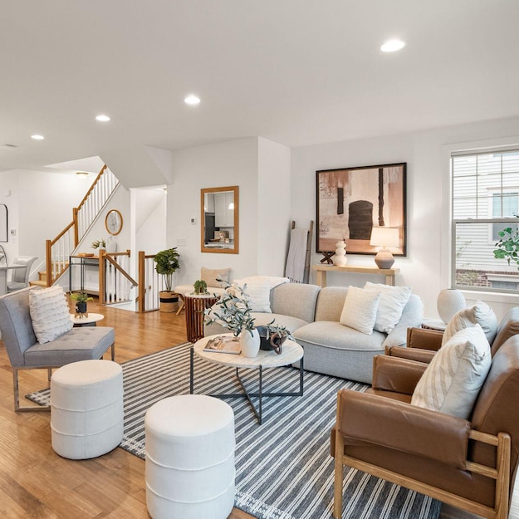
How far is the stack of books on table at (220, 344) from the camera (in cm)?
316.6
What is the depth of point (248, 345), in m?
2.914
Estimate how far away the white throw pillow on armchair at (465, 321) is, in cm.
248.4
